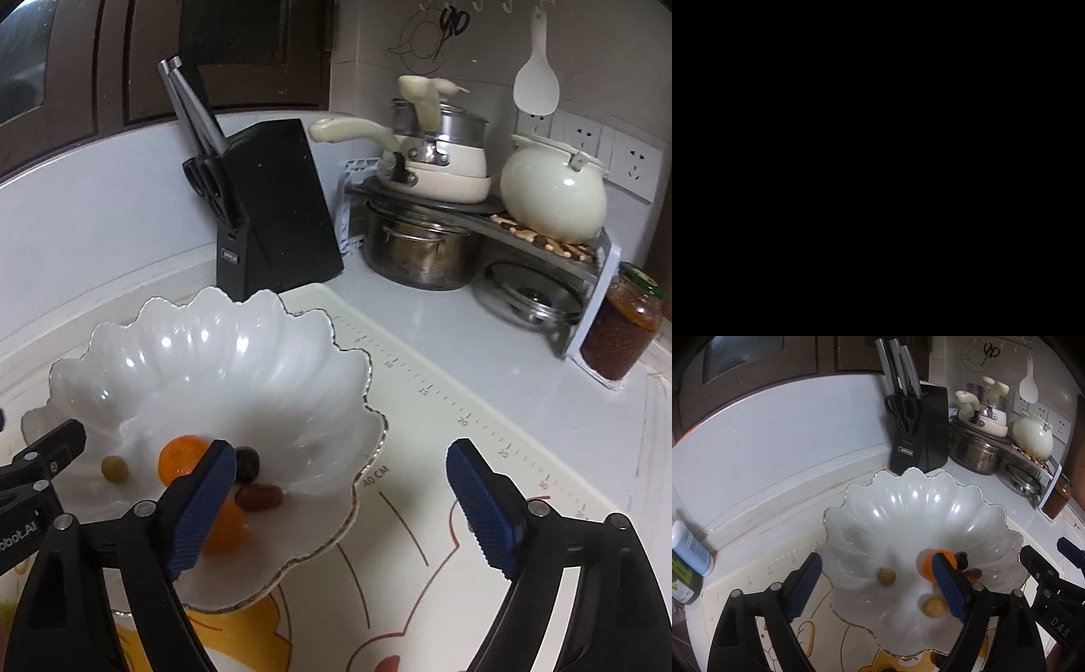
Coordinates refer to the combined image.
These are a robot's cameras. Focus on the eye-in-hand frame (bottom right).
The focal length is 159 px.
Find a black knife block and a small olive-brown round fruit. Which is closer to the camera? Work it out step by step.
Black knife block: at (917, 440), depth ≈ 30.8 cm
Small olive-brown round fruit: at (886, 576), depth ≈ 18.7 cm
Depths: 18.7 < 30.8
Answer: small olive-brown round fruit
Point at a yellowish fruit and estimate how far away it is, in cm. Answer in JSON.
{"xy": [934, 606], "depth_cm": 14.8}
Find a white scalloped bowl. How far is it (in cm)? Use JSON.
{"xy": [904, 504], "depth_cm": 27.5}
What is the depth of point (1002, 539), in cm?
19.2
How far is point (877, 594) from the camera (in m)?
0.179
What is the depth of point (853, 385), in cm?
24.8
